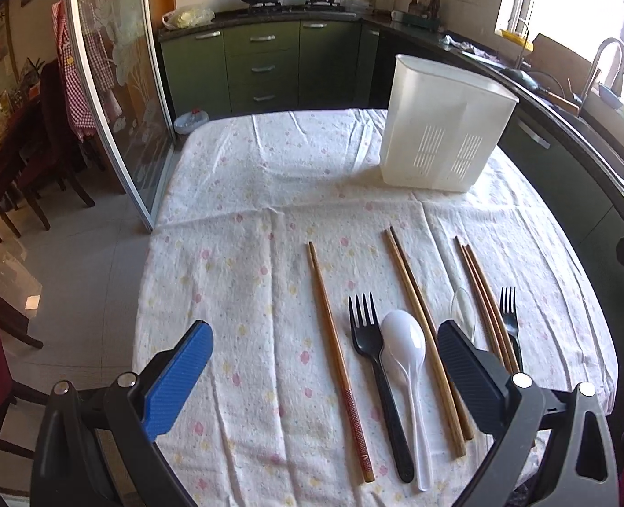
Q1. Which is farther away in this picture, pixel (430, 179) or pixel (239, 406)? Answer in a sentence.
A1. Of the two, pixel (430, 179) and pixel (239, 406), the farther is pixel (430, 179).

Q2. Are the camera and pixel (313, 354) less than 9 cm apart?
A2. No.

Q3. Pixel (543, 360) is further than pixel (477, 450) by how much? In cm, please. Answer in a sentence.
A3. Along the optical axis, pixel (543, 360) lies beyond pixel (477, 450) by 4.1 cm.

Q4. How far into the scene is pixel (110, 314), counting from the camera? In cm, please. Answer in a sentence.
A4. Relative to the camera, pixel (110, 314) sits at a depth of 94.2 cm.

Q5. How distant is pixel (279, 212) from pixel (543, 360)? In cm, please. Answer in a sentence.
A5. Taking depth into account, pixel (543, 360) and pixel (279, 212) are 34.3 cm apart.

